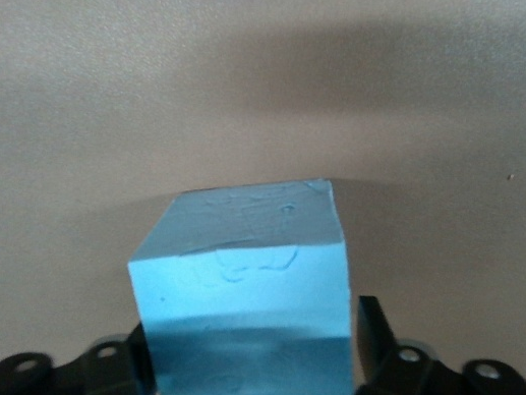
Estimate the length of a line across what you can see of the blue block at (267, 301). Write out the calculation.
Actual size: about 5.8 cm
Edge pixels: (139, 313), (350, 294)
Size in the image = sqrt((350 - 139)^2 + (313 - 294)^2) = 212 px
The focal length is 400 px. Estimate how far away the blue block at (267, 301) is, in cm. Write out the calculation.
Depth = focal length * actual size / size in the image = 400 * 5.8 / 212 = 10.9 cm
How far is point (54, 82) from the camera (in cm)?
14.5
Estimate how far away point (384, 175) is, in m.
0.158
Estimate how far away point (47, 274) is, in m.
0.166
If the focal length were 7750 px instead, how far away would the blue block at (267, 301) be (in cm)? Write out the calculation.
Depth = focal length * actual size / size in the image = 7750 * 5.8 / 212 = 212.0 cm
